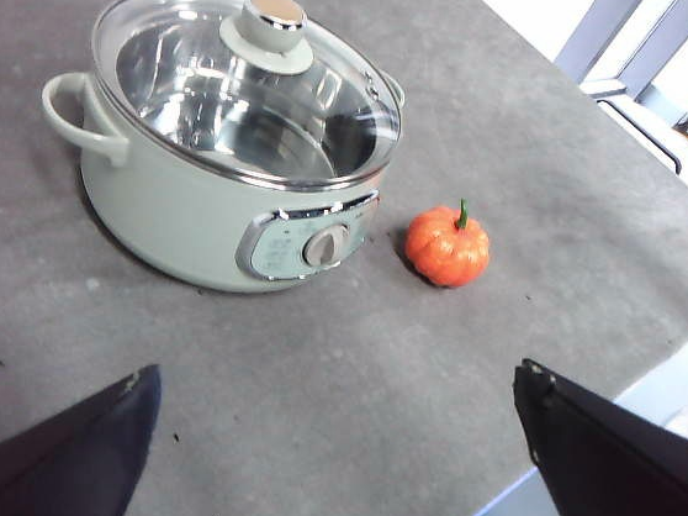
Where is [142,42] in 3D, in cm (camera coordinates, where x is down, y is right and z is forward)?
(-16.9, -15.8, 44.4)

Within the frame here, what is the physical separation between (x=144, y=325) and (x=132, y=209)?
0.288ft

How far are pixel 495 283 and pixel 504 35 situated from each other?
650 mm

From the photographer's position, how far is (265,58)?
0.395m

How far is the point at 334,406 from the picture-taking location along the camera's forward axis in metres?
0.431

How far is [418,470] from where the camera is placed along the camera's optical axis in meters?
0.420

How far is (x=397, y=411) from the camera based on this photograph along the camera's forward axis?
448 mm

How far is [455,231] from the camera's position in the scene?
54.0cm

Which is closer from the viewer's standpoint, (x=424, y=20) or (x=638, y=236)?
(x=638, y=236)

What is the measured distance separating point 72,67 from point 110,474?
586 mm

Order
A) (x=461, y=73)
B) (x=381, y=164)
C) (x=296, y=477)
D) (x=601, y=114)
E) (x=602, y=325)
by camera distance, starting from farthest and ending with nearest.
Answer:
(x=601, y=114), (x=461, y=73), (x=602, y=325), (x=381, y=164), (x=296, y=477)

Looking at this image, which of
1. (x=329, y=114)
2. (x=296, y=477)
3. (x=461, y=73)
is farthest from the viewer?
(x=461, y=73)

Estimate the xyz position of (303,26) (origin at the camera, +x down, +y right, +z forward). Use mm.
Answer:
(-164, -28, 400)

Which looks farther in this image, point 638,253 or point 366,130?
point 638,253

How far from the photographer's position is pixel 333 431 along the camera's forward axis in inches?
16.41

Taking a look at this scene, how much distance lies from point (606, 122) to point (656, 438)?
38.55 inches

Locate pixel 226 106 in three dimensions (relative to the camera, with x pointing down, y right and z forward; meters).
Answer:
(-0.136, -0.106, 0.507)

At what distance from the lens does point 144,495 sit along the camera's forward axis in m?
0.346

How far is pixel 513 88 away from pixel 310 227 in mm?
653

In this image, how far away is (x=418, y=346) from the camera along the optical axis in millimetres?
500

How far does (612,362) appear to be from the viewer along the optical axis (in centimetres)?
57.5

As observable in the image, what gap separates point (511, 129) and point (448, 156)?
164 mm

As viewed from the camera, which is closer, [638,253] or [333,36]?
[333,36]
